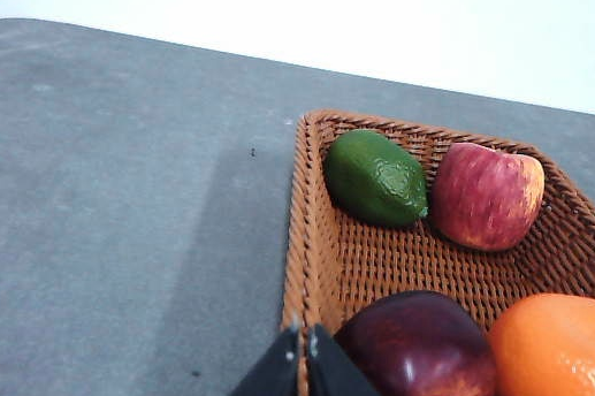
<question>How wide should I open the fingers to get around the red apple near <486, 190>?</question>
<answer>Around 0.069m</answer>
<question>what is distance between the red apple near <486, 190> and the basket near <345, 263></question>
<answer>Around 0.100m</answer>
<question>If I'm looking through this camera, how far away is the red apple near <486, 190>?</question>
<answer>Around 0.331m</answer>
